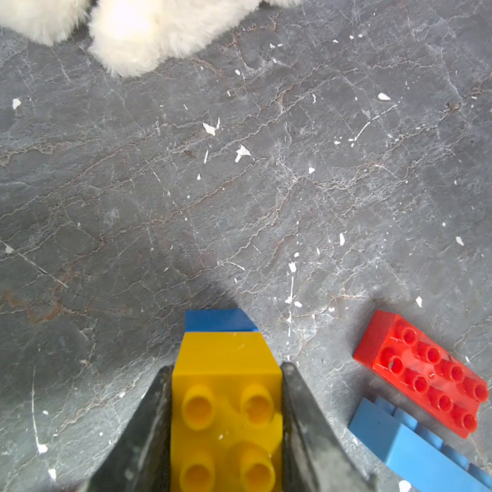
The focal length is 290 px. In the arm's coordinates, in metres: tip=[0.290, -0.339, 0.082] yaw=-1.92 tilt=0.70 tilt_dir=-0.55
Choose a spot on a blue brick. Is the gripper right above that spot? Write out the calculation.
Blue brick: at (410, 453)
Going straight down, the gripper lands at: (227, 385)
Offset right in the picture ≈ 0.095 m
Offset up in the picture ≈ -0.044 m
Picture right, in the arm's axes = (cos(yaw), sin(yaw)) = (cos(-1.92), sin(-1.92)) = (-0.342, -0.940)
Picture up, in the arm's axes = (-sin(yaw), cos(yaw)) = (0.940, -0.342)
Move = offset right × picture right + offset up × picture up = 0.095 × (-0.342, -0.940) + (-0.044) × (0.940, -0.342) = (-0.074, -0.074) m
New position = tip + move = (0.290, -0.339) + (-0.074, -0.074) = (0.216, -0.413) m
Distance to move = √((-0.074)² + (-0.074)²) = 0.105 m
Lined up (within 0.02 m)? 0.105 ≥ 0.02, so no
